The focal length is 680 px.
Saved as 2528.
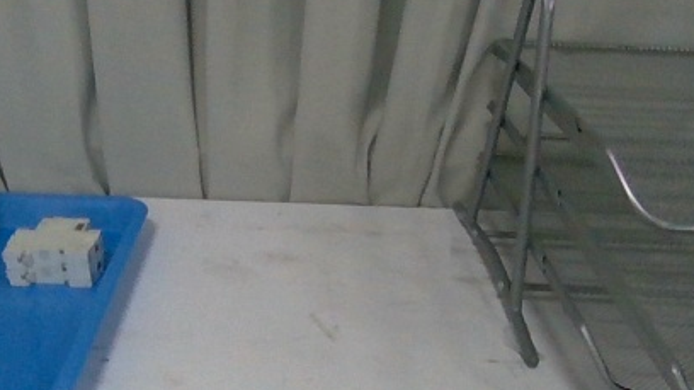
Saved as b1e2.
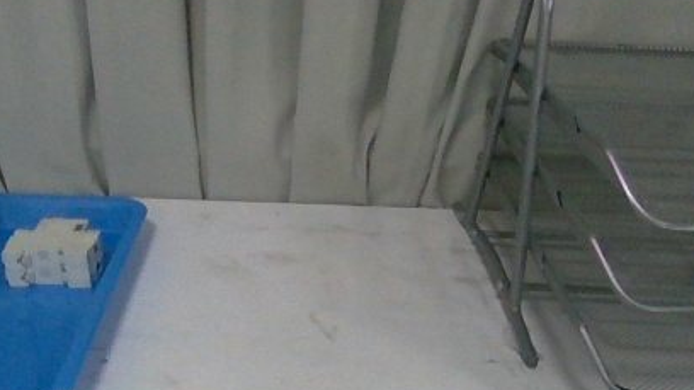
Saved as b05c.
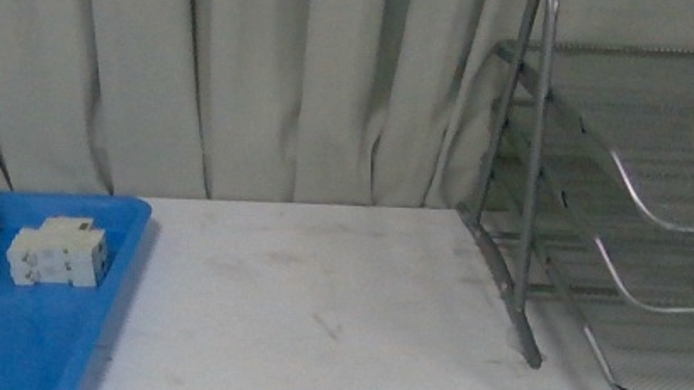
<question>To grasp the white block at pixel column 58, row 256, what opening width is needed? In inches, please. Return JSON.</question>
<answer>{"estimate_in": 3.2}</answer>
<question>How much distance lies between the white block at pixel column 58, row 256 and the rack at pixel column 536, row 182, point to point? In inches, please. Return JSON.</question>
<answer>{"estimate_in": 15.7}</answer>
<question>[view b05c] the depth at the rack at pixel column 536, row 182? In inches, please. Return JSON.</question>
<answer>{"estimate_in": 20.7}</answer>
